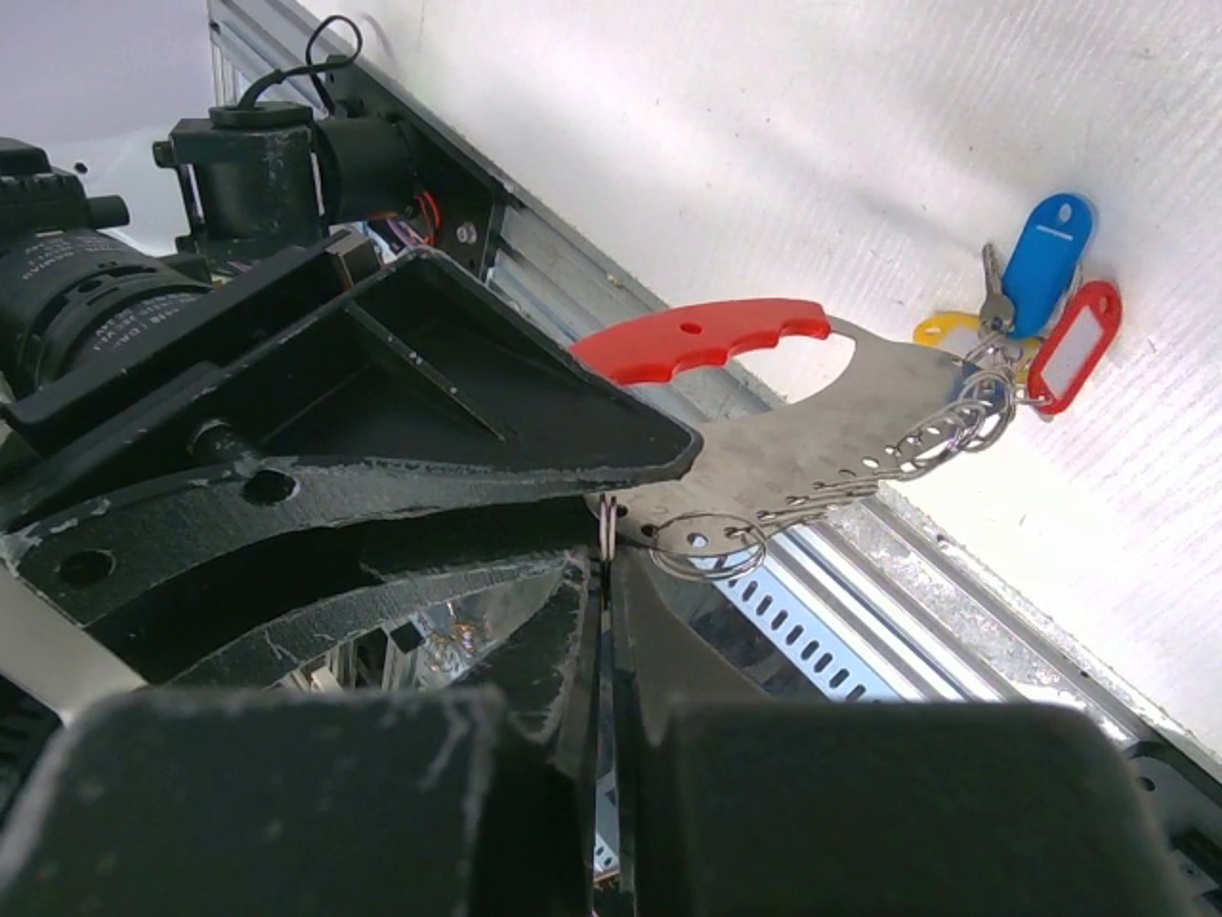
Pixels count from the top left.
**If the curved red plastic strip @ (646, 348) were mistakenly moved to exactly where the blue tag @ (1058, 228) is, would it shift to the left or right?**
right

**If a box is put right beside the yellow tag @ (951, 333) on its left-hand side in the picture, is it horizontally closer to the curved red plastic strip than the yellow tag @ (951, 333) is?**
yes

